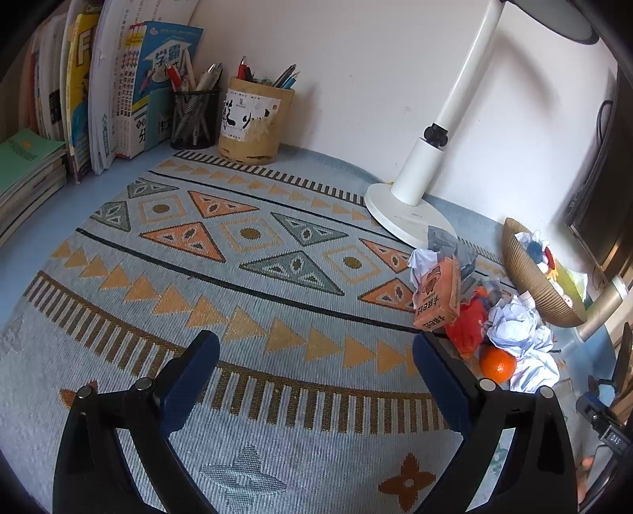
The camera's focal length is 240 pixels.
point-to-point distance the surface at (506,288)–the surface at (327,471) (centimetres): 38
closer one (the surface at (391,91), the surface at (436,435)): surface at (436,435)
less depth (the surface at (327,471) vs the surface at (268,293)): surface at (327,471)
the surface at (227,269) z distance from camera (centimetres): 18
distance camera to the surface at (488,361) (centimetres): 17
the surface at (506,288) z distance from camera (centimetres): 31
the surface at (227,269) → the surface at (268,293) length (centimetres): 4
